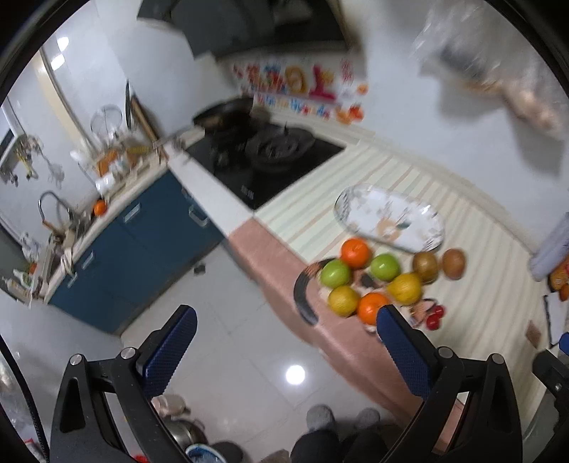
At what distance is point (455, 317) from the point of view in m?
0.305

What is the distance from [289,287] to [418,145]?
53.4 cm

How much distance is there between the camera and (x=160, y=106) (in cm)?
82.3

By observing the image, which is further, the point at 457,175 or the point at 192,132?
the point at 192,132

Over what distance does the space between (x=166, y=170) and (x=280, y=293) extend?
0.892 meters

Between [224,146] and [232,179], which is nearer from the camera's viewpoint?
[232,179]

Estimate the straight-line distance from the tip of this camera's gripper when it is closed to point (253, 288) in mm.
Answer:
1202

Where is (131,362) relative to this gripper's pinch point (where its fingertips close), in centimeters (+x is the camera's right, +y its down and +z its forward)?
(-6.1, 1.3, -7.0)

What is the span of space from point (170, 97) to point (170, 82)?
0.295 feet

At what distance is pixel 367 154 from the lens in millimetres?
613

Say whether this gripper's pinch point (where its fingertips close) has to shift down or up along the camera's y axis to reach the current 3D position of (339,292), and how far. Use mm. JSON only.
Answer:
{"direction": "down", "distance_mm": 48}

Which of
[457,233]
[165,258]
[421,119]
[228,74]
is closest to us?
[457,233]

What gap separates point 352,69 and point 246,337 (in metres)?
1.289

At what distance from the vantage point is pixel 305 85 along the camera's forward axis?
2.147 feet

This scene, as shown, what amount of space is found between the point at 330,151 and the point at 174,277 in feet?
4.289

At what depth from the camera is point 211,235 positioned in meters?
1.433

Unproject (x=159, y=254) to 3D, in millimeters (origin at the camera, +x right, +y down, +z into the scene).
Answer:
(-786, 79, 1191)

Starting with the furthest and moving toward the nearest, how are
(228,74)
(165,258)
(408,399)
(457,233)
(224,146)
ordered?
(165,258)
(228,74)
(224,146)
(457,233)
(408,399)

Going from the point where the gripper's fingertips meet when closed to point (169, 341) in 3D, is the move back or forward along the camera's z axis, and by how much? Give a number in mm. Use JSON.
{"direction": "back", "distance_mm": 50}

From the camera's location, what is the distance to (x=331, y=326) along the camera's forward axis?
356mm

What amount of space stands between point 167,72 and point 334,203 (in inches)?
41.40

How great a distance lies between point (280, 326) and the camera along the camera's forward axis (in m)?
1.124

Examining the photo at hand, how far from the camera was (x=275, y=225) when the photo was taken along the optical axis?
0.513 m

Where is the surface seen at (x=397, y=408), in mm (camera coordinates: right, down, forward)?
(192, 287, 257)

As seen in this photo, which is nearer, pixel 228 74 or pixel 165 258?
pixel 228 74

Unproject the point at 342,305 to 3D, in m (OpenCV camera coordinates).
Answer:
(0.090, 0.101, 0.332)

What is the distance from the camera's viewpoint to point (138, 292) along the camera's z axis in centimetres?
119.7
